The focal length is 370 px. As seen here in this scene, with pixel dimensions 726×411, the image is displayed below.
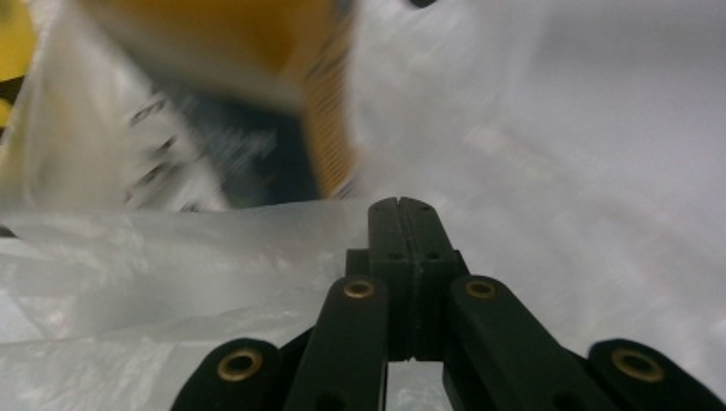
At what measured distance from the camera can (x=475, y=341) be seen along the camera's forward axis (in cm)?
6.0

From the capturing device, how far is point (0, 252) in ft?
0.483

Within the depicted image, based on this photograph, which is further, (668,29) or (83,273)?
(668,29)

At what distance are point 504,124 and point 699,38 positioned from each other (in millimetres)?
159

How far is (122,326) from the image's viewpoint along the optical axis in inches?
5.62

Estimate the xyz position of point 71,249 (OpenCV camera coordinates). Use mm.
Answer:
(-125, 19, 158)

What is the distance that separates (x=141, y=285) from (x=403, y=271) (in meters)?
0.127

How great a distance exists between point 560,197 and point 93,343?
0.691ft

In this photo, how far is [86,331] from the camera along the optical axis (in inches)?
5.43

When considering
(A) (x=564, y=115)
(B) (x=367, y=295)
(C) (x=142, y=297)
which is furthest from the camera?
(A) (x=564, y=115)

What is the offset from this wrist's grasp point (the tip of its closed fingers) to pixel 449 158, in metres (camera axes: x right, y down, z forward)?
(0.036, -0.033, 0.083)

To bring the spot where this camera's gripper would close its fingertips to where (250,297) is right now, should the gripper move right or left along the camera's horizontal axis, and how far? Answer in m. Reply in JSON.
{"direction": "left", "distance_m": 0.058}

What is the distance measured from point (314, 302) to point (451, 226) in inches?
2.87

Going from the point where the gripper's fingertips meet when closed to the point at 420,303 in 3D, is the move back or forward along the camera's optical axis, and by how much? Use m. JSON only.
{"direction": "back", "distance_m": 0.033}

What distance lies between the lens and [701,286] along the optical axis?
16.7cm

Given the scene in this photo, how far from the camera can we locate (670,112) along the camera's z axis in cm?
21.3

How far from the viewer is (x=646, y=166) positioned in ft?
0.643

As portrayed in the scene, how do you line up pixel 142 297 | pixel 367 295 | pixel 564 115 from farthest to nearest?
pixel 564 115
pixel 142 297
pixel 367 295

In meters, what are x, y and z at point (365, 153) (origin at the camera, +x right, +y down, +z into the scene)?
(0.001, -0.028, 0.196)

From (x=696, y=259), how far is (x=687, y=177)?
4.7 centimetres

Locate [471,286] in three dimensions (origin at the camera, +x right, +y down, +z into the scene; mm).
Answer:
(21, 16, 73)

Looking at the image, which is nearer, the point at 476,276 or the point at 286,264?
the point at 476,276

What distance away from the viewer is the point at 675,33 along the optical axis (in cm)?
24.4

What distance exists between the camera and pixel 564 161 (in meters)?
0.196

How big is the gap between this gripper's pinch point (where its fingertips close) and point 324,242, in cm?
6.0

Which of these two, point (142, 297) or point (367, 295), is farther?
point (142, 297)

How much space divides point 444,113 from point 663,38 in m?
0.164
